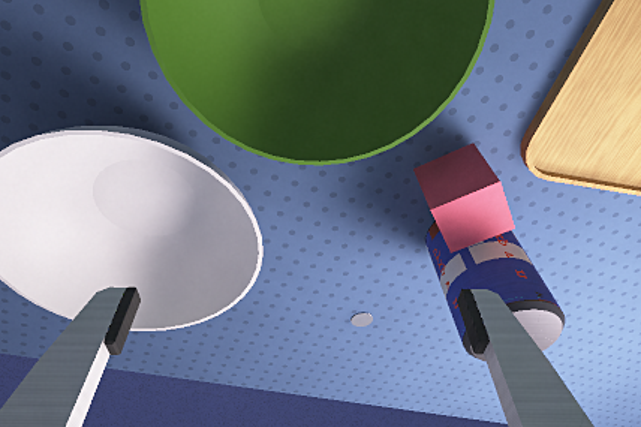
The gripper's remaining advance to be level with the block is 157 mm.
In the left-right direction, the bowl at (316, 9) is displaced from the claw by 6 mm right.
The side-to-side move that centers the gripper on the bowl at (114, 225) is 165 mm left.
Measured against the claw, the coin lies right.
